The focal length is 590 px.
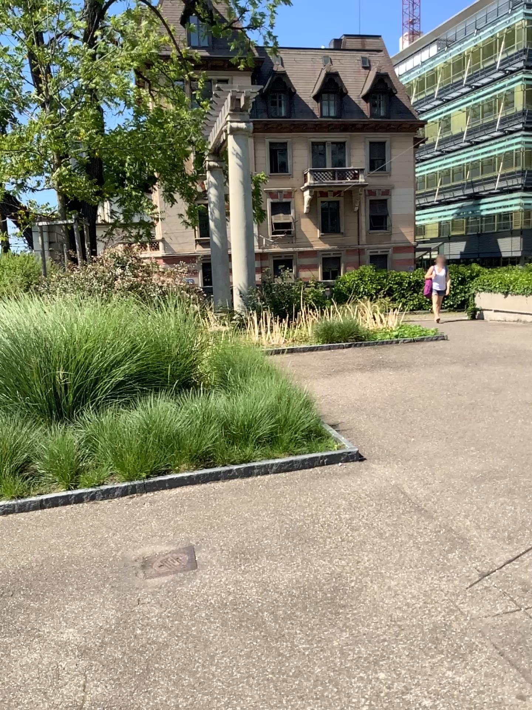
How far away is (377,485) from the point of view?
380 cm

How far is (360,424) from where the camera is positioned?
5.00 m

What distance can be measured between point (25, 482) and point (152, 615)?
6.29 ft

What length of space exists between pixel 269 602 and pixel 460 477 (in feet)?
5.79

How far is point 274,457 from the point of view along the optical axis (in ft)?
14.1

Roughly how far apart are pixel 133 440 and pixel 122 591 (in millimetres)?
1490

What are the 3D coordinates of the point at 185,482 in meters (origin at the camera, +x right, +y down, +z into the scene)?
(-0.55, 0.94, 4.10)

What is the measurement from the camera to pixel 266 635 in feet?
7.69

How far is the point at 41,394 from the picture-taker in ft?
15.2

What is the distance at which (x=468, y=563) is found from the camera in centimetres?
276

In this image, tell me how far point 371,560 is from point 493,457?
1.62m

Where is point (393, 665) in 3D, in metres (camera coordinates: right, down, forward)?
(0.46, 1.14, 2.11)

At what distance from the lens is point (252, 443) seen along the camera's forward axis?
14.7ft

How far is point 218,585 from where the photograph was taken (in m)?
2.75

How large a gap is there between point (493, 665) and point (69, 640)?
1.64 meters

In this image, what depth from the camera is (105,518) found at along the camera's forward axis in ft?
11.8

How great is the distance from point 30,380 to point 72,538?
1575 millimetres

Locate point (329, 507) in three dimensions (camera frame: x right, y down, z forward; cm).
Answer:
(39, 96, 351)
